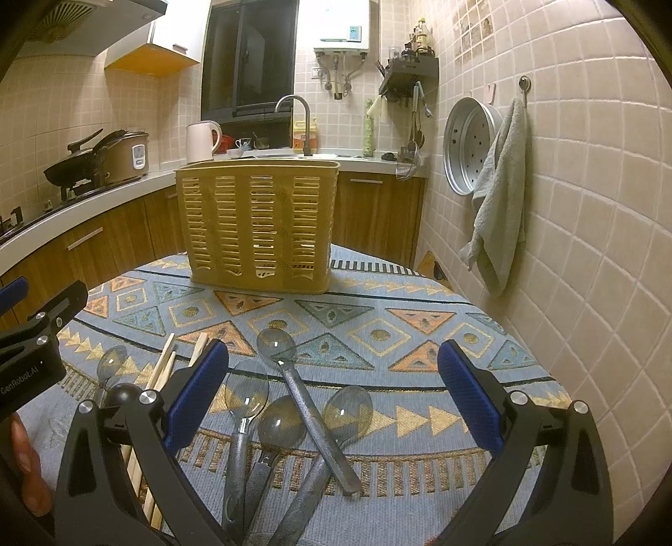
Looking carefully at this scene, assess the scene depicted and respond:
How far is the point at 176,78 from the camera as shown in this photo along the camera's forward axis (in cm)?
105.8

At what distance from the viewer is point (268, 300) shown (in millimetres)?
286

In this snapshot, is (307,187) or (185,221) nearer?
(307,187)

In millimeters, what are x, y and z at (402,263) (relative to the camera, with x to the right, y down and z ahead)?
(334, -54, 1270)

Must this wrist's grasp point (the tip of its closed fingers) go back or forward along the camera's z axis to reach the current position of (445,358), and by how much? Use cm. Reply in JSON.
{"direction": "back", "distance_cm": 2.9}

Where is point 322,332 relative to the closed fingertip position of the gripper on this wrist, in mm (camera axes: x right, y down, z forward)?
(-14, 20, 118)

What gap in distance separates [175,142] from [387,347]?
5.773ft

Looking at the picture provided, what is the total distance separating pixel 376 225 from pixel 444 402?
1062 mm

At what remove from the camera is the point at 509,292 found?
18.04 inches

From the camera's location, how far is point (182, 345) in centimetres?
20.7

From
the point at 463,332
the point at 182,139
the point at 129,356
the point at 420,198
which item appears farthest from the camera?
the point at 182,139

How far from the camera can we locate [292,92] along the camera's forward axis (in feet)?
4.501

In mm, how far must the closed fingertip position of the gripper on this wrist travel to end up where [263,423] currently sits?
90

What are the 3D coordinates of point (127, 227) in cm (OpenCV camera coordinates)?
(-66.9, -15.1, 62.3)

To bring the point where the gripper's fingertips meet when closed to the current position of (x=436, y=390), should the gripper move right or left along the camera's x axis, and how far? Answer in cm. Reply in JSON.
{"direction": "right", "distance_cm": 8.3}

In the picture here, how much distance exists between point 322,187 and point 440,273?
2.419 feet

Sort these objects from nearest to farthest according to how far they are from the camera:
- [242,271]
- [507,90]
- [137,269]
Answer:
[242,271] < [137,269] < [507,90]

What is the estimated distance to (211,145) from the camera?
1162 millimetres

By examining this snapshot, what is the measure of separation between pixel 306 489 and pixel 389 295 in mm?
238

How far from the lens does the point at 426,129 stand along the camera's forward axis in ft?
2.993

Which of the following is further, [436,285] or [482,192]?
[482,192]

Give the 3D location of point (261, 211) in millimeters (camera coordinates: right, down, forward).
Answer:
(-76, -64, 254)

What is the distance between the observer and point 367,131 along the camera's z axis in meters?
1.434

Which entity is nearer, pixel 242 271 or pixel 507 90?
pixel 242 271

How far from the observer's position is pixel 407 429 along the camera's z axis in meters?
0.157

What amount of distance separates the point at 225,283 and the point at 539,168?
55.5 cm

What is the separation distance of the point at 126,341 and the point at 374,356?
0.829 feet
